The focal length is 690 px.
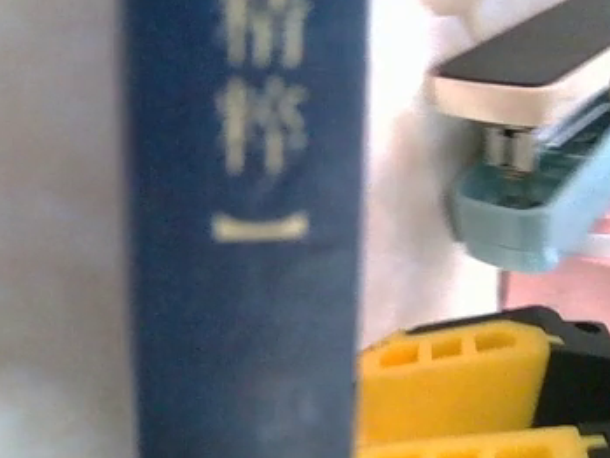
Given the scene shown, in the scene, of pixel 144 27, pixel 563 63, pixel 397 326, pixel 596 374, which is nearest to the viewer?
pixel 144 27

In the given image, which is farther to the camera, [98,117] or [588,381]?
[588,381]

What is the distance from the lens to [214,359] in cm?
5.0

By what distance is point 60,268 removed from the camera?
136 mm

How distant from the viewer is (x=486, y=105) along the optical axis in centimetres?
19.7

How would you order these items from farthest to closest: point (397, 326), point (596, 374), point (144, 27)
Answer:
point (397, 326) > point (596, 374) > point (144, 27)

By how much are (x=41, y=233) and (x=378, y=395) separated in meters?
0.088

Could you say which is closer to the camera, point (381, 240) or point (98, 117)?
point (98, 117)

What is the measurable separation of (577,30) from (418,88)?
58 millimetres

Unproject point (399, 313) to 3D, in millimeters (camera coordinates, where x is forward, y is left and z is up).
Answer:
(225, -30, -27)

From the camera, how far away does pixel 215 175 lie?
0.048 metres

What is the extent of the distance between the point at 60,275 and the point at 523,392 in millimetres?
108

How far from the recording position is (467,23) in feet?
0.725

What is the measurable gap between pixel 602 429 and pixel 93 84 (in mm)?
115

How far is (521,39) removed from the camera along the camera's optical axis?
0.739 ft

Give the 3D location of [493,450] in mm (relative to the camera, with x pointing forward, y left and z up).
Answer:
(130, -35, -41)

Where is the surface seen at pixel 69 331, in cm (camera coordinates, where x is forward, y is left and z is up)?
(14.0, 4.9, -2.1)

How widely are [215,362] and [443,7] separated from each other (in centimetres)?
18.4

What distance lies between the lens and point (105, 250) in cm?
14.2

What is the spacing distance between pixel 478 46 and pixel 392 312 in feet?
0.291

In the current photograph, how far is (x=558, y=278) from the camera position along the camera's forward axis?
24.8cm

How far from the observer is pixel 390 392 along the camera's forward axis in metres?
0.168

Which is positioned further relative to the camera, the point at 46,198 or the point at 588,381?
the point at 588,381
